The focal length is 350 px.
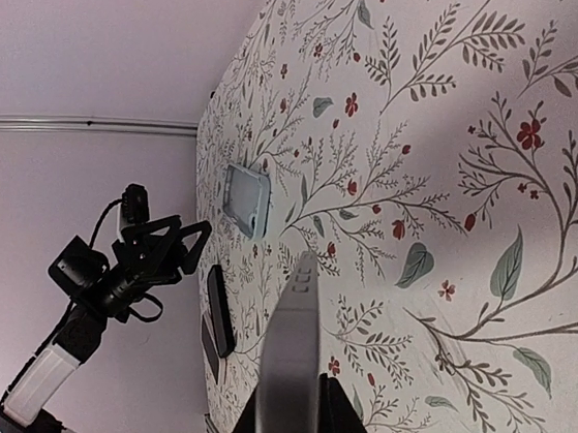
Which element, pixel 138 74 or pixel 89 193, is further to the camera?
pixel 89 193

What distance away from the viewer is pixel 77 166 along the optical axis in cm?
74.8

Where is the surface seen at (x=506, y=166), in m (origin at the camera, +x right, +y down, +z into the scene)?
(0.096, -0.022, 0.135)

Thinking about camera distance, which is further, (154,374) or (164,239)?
(154,374)

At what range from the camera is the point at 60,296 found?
0.69m

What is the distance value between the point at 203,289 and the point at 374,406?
57.3 centimetres

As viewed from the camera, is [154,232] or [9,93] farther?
[9,93]

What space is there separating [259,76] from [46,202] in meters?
0.62

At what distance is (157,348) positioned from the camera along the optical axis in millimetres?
766

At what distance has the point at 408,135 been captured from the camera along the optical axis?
0.633ft

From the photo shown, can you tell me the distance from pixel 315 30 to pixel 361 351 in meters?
0.27

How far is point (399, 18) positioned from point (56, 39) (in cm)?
55.5

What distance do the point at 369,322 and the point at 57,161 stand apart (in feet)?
2.69

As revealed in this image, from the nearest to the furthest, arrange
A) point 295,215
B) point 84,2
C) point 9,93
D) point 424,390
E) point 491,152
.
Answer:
point 491,152, point 424,390, point 295,215, point 84,2, point 9,93

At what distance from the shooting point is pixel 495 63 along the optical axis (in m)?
0.14

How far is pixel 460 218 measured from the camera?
15.9 centimetres

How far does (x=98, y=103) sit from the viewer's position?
694 mm

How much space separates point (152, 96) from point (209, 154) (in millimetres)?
198

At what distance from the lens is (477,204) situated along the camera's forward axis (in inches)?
5.92

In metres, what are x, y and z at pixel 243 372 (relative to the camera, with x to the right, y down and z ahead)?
(-0.067, 0.228, 0.479)

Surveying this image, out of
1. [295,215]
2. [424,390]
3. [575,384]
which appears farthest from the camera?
[295,215]

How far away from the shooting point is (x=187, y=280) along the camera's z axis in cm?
82.3

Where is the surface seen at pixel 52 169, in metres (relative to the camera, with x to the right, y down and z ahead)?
(-0.573, -0.111, 0.718)
